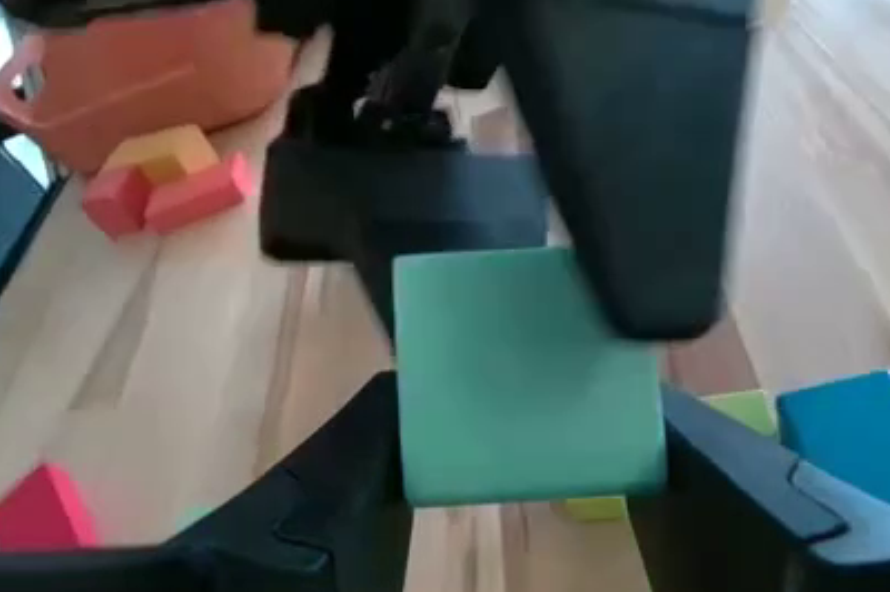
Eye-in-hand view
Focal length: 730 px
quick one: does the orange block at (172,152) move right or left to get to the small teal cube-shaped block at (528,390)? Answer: right
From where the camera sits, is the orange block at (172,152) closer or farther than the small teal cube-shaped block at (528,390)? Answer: farther
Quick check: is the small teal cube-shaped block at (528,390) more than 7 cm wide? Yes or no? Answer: No.
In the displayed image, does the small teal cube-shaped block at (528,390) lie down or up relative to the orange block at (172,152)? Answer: down
